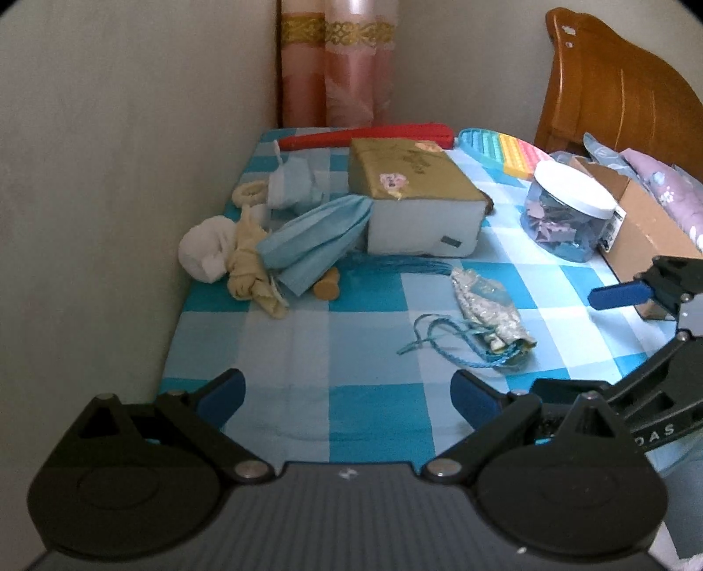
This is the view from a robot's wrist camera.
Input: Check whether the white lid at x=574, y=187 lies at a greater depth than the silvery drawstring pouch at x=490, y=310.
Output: Yes.
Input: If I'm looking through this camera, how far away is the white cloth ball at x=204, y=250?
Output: 22.0 cm.
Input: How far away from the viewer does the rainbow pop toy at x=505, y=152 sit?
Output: 47.2 cm.
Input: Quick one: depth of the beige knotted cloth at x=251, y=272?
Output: 21.6 cm.
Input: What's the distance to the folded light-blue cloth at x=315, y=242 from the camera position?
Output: 21.8 cm.
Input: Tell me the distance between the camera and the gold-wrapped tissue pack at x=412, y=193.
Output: 22.8 cm.
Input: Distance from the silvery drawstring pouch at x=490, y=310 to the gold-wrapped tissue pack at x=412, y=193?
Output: 10.0 cm.
